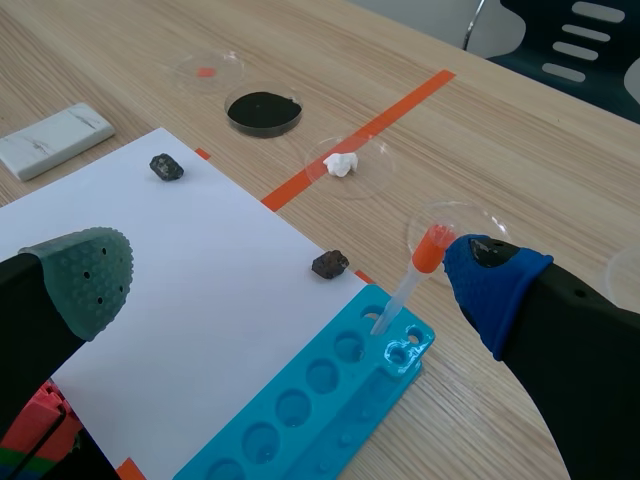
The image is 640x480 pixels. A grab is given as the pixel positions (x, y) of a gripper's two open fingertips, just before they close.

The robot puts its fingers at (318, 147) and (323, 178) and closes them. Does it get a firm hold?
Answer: No

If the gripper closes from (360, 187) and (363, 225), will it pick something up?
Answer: No

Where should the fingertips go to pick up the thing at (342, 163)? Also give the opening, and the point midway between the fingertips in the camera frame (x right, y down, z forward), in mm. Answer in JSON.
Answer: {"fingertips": [[309, 171], [370, 161]], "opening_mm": 65, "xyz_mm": [15, -72, 399]}

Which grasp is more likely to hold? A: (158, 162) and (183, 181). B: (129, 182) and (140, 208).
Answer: A

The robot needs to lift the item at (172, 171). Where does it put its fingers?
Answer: [[163, 195], [171, 152]]

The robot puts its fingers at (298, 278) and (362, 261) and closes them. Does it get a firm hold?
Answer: Yes

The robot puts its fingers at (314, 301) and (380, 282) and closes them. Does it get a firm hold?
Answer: No

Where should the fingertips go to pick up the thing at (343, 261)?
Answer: [[324, 241], [337, 299]]

